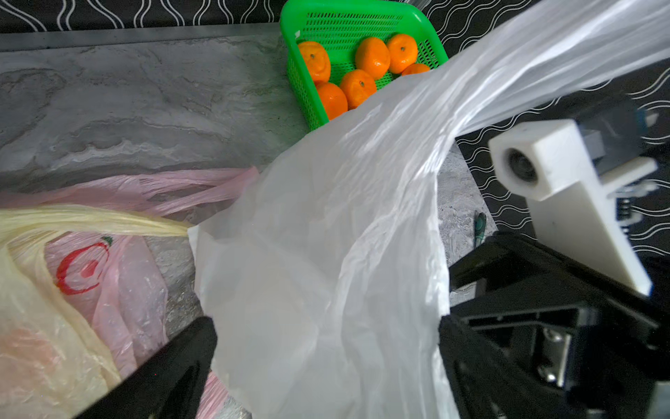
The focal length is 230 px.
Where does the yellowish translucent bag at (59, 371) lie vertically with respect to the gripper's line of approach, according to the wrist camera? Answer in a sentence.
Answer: The TCP, moving up or down in the tool frame to center on the yellowish translucent bag at (59, 371), needs to go 13.1 cm down.
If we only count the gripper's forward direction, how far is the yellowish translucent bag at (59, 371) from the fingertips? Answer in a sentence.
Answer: The approach-axis offset between the TCP and the yellowish translucent bag at (59, 371) is 5.6 cm.
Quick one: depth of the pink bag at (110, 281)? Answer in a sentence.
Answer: The pink bag at (110, 281) is at a depth of 26.0 cm.
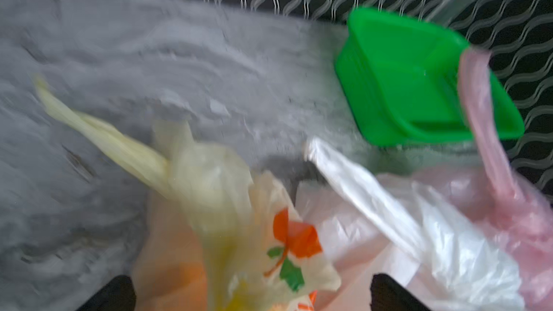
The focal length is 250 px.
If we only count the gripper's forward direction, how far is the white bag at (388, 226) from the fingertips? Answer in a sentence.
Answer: The approach-axis offset between the TCP and the white bag at (388, 226) is 9.2 cm.
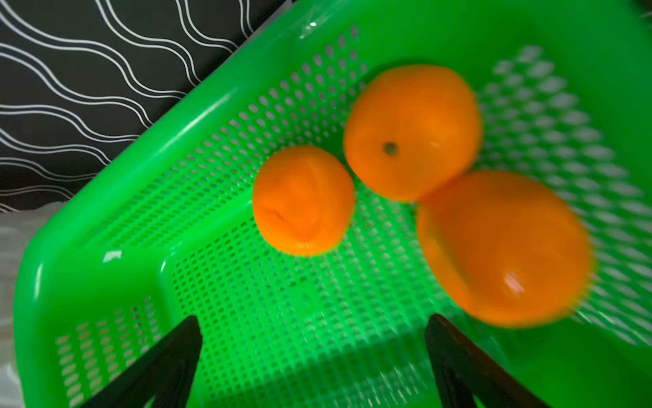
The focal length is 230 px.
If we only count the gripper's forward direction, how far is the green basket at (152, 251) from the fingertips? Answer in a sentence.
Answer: The approach-axis offset between the TCP and the green basket is 11.4 cm.
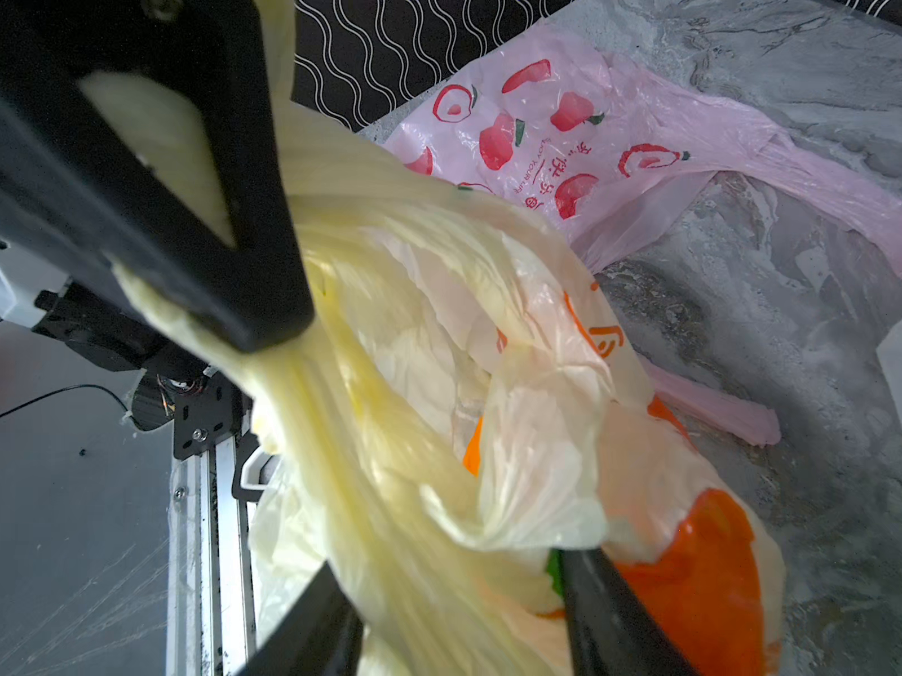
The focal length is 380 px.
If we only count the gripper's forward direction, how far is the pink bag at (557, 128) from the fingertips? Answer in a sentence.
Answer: The approach-axis offset between the TCP and the pink bag at (557, 128) is 38.2 cm.
